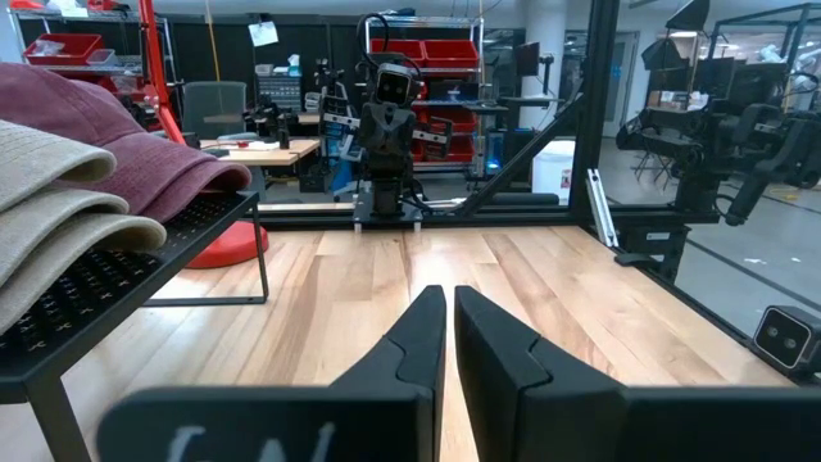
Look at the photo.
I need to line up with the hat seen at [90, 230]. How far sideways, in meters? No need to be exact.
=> 0.17 left
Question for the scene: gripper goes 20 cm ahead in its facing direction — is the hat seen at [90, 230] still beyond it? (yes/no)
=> No
